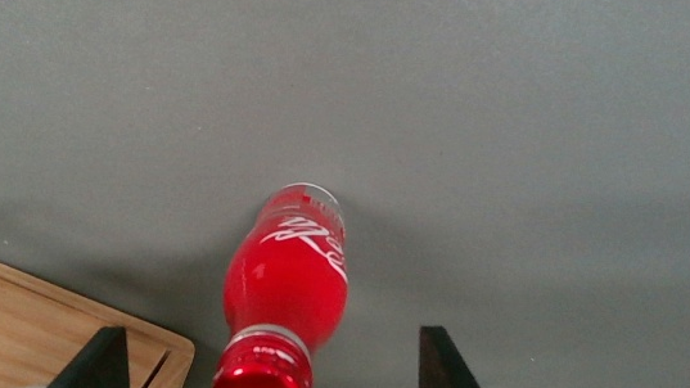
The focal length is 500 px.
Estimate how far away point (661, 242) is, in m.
0.309
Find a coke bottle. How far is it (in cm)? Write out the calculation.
Position in the image: (285, 282)
Edge pixels: (223, 309), (338, 323)
Size in pixels = √((338 - 223)² + (323 - 309)²) = 116 px
True size ≈ 4.5 cm
Distance from the camera = focal length × true size / size in pixels = 500 × 4.5 / 116 = 19.4 cm
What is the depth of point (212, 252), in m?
0.321
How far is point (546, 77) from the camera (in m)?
0.297
